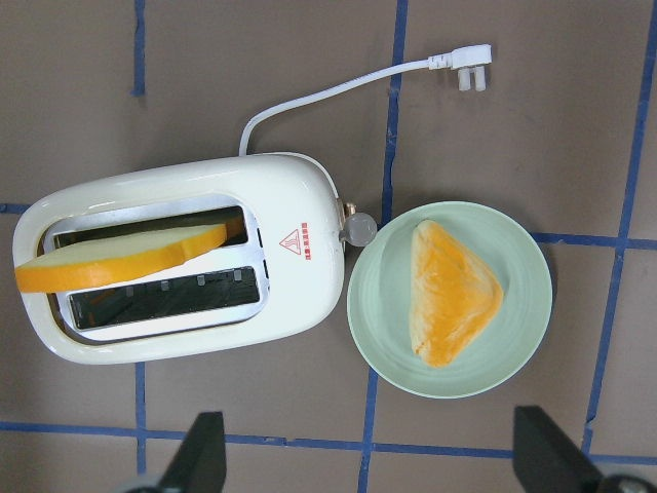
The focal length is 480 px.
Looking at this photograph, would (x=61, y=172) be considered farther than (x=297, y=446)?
No

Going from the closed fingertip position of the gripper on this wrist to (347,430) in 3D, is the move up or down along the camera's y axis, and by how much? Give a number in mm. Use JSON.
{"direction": "down", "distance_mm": 141}

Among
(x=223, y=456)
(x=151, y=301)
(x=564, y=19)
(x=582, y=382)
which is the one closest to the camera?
(x=223, y=456)

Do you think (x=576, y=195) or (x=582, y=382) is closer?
(x=576, y=195)

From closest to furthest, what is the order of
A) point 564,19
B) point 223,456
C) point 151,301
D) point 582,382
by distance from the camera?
1. point 223,456
2. point 151,301
3. point 564,19
4. point 582,382

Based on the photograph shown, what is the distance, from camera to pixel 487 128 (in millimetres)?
460

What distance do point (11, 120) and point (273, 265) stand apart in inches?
13.14

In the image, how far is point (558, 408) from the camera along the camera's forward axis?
0.510m

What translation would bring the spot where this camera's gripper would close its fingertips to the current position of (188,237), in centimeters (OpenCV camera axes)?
(-9.7, -6.3, 12.7)

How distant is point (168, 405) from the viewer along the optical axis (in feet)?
1.680

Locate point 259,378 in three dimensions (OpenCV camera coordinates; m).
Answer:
(-0.076, 0.140, 0.506)

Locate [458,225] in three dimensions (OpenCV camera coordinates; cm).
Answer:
(12.5, -2.1, 46.8)

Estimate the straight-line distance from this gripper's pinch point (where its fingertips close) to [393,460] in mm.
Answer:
406

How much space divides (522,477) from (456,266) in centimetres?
31.1

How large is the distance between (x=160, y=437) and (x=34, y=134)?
1.108ft

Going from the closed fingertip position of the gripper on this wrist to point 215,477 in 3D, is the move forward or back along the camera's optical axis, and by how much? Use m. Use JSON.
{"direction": "back", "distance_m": 0.026}

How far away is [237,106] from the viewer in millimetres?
457

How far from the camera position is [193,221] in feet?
1.085

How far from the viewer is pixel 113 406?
51.3 centimetres

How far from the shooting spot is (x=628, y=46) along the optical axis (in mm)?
446

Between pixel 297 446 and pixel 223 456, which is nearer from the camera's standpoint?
pixel 223 456

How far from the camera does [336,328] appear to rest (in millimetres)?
496

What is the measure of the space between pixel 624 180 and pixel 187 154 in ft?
1.407

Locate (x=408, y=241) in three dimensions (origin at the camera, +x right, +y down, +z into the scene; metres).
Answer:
(0.076, -0.005, 0.471)

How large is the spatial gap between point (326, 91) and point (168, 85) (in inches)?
5.93

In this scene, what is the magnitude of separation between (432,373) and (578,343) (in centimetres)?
15.6

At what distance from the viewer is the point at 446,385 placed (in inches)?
19.25
